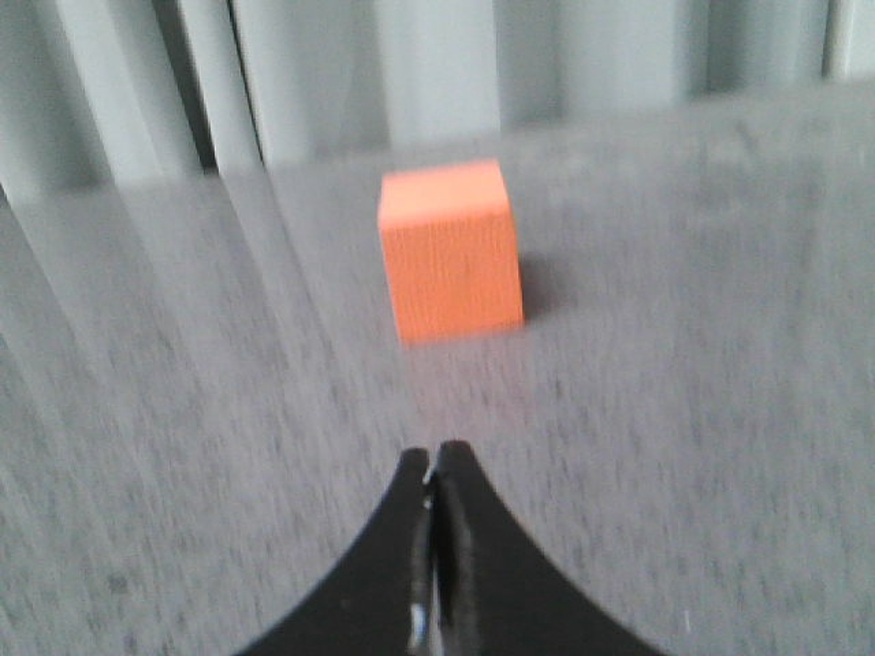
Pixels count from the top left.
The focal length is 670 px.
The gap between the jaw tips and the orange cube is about 19.0 cm.
